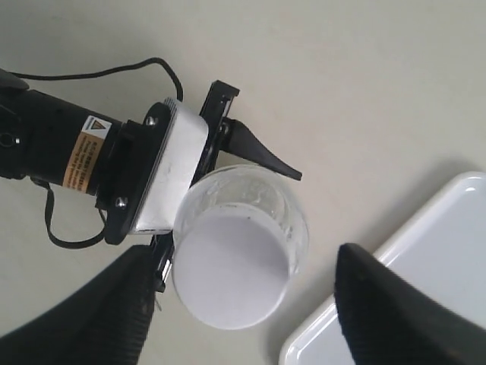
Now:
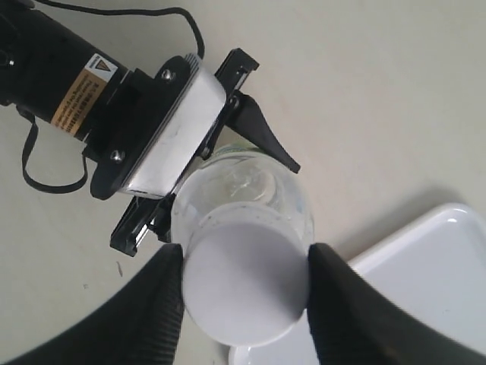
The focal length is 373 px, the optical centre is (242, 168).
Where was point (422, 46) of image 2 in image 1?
[396, 29]
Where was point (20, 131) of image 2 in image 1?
[39, 199]
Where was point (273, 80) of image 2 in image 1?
[261, 97]
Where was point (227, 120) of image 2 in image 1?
[220, 146]
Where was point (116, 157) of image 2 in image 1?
[120, 204]
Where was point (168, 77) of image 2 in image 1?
[151, 123]
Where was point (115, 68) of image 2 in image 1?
[109, 124]
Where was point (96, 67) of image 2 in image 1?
[91, 128]
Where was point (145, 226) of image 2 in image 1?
[168, 261]
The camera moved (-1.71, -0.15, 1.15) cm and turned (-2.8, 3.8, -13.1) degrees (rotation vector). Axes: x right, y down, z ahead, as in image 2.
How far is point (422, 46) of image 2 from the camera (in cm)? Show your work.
In image 1: (396, 29)
Lens distortion: small
Without the rotation = (396, 29) rotated by (2.8, -3.8, 13.1) degrees = (399, 48)
Disparity in x = 399 - 422 = -23 px
Pixels from centre = 399 - 242 = 157 px
Depth = (focal length × move right - pixels from centre × move ahead) / disparity = (373 × (-1.71) - 157 × 1.15) / (-23) = (-637.83 - 180.55) / (-23) = -818.38 / (-23) = 35.6 cm
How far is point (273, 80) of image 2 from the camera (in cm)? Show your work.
In image 1: (261, 97)
Lens distortion: small
Without the rotation = (261, 97) rotated by (2.8, -3.8, 13.1) degrees = (254, 82)
Disparity in x = 254 - 273 = -19 px
Pixels from centre = 254 - 242 = 12 px
Depth = (focal length × move right - pixels from centre × move ahead) / disparity = (373 × (-1.71) - 12 × 1.15) / (-19) = (-637.83 - 13.8) / (-19) = -651.63 / (-19) = 34.3 cm
